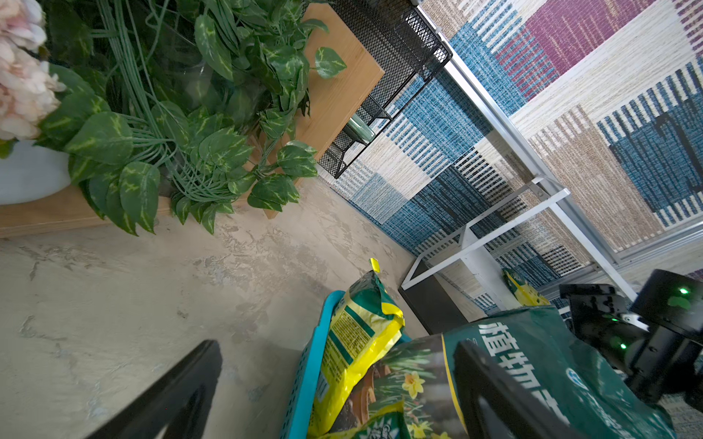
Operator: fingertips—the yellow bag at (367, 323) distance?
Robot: 17.0 cm.
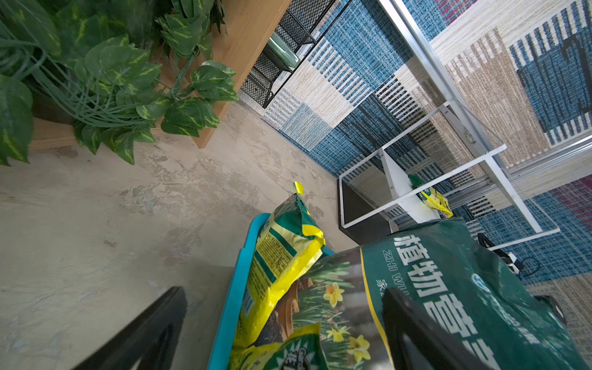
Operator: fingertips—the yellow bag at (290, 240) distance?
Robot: 12.5 cm.
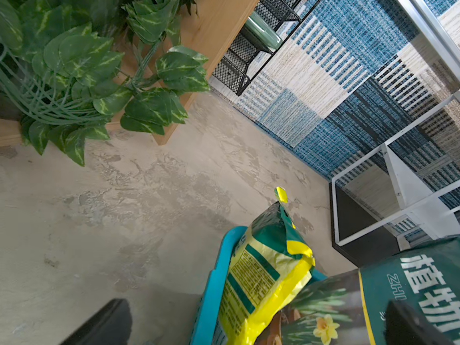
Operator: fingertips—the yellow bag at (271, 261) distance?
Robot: 14.1 cm.
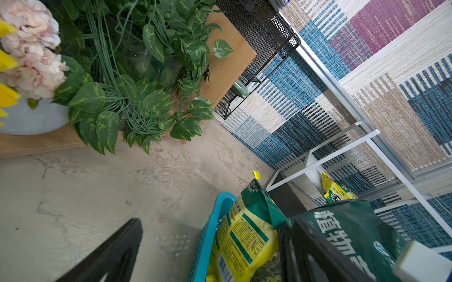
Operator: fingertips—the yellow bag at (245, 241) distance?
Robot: 14.5 cm.
